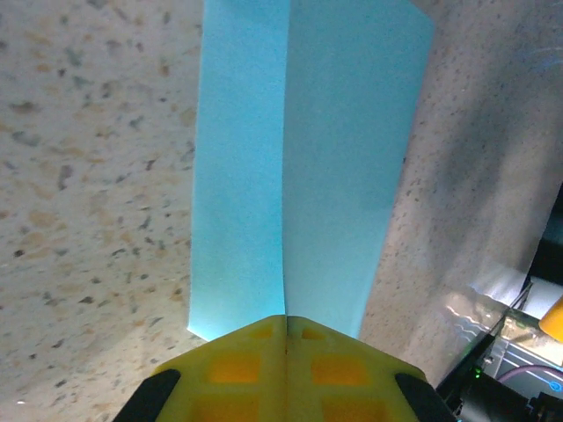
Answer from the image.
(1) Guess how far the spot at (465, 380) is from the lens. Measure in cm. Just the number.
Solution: 39.9
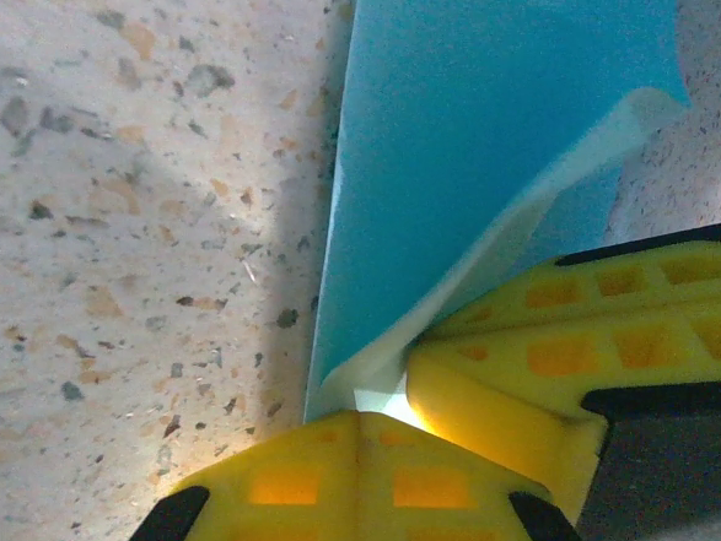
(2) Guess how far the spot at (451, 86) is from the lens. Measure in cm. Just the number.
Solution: 8.1
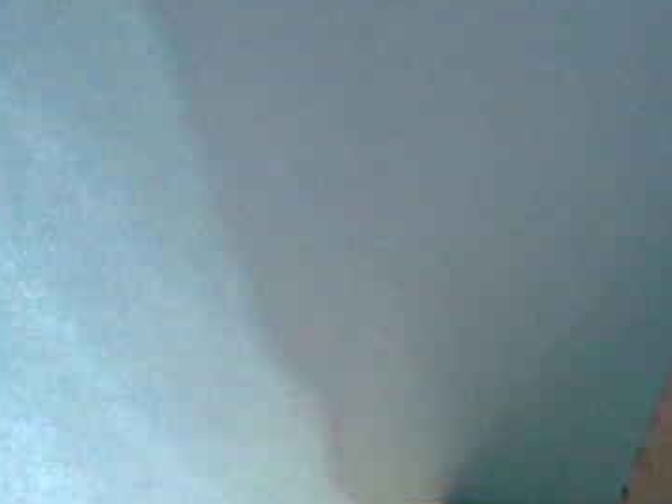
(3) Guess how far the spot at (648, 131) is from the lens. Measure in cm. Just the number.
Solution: 6.4
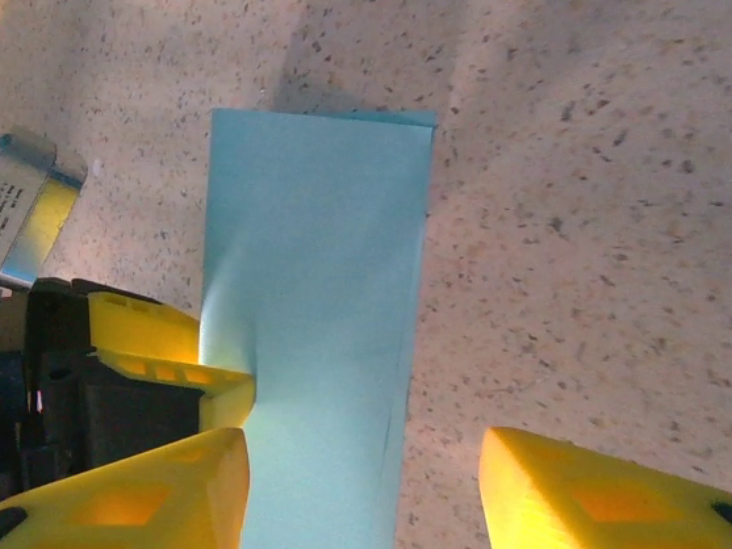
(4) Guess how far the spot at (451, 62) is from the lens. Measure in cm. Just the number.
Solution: 16.4
